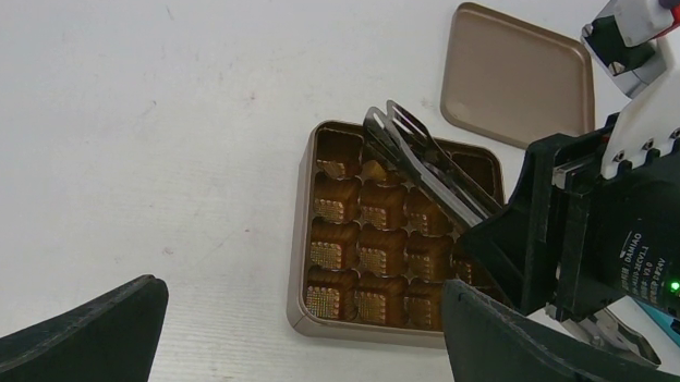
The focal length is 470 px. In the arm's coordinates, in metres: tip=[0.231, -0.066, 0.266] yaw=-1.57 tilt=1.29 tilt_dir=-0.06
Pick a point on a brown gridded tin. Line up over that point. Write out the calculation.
Brown gridded tin: pixel (375, 257)
Where the gripper would land: (243, 375)
Error right in the picture ≈ 0.110 m
Error up in the picture ≈ 0.107 m
Picture right, in the arm's axes = (cos(yaw), sin(yaw)) = (cos(-1.57), sin(-1.57)) = (0.001, -1.000)
Picture up, in the arm's axes = (-sin(yaw), cos(yaw)) = (1.000, 0.001)
Move = error right × picture right + error up × picture up = 0.110 × (0.001, -1.000) + 0.107 × (1.000, 0.001) = (0.107, -0.110) m
New position = tip + move = (0.231, -0.066) + (0.107, -0.110) = (0.338, -0.176) m
Distance to move = √(0.107² + (-0.110)²) = 0.153 m
Already lined up (within 0.02 m)? 0.153 ≥ 0.02, so no
